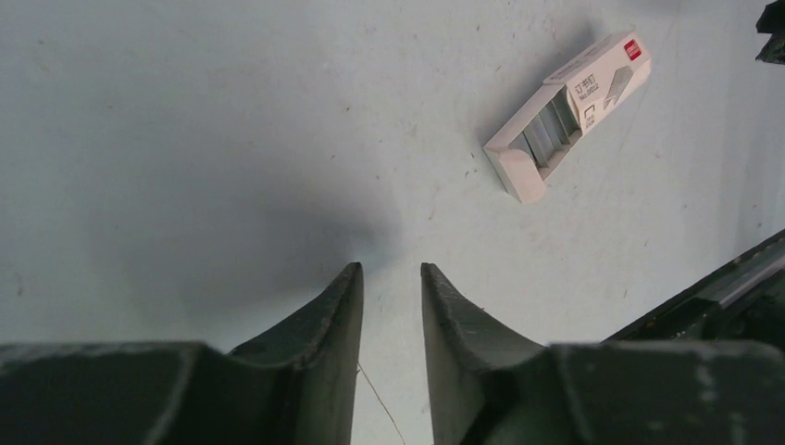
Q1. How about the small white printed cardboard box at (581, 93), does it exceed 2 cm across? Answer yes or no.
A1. Yes.

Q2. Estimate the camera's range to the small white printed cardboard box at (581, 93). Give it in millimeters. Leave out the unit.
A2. 182

